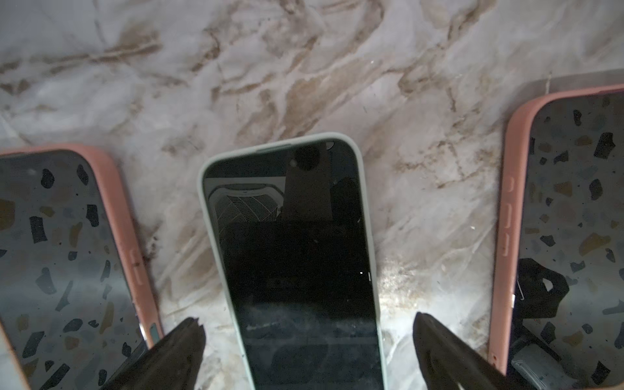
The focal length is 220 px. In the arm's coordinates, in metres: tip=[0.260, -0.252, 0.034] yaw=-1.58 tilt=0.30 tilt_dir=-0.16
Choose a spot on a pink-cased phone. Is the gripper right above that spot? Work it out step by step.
Pink-cased phone: at (521, 122)
Going straight down, the gripper lands at: (307, 307)
Error right in the picture ~ 0.094 m
Error up in the picture ~ 0.083 m
Picture right, in the arm's axes = (cos(yaw), sin(yaw)) = (cos(-1.58), sin(-1.58)) = (-0.009, -1.000)
Picture up, in the arm's axes = (-sin(yaw), cos(yaw)) = (1.000, -0.009)
Move = error right * picture right + error up * picture up = 0.094 * (-0.009, -1.000) + 0.083 * (1.000, -0.009) = (0.082, -0.095) m
Target = tip + move = (0.260, -0.252) + (0.082, -0.095) = (0.342, -0.347) m
Distance to move = sqrt(0.082**2 + (-0.095)**2) = 0.125 m
Lined up (within 0.02 m)? 0.125 >= 0.02, so no
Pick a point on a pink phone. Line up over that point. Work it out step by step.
Pink phone: at (557, 306)
Going straight down, the gripper lands at: (307, 307)
Error right in the picture ~ 0.126 m
Error up in the picture ~ -0.001 m
Picture right, in the arm's axes = (cos(yaw), sin(yaw)) = (cos(-1.58), sin(-1.58)) = (-0.009, -1.000)
Picture up, in the arm's axes = (-sin(yaw), cos(yaw)) = (1.000, -0.009)
Move = error right * picture right + error up * picture up = 0.126 * (-0.009, -1.000) + (-0.001) * (1.000, -0.009) = (-0.002, -0.126) m
Target = tip + move = (0.260, -0.252) + (-0.002, -0.126) = (0.258, -0.378) m
Distance to move = sqrt((-0.002)**2 + (-0.126)**2) = 0.126 m
Lined up before the move (within 0.02 m)? 0.126 >= 0.02, so no
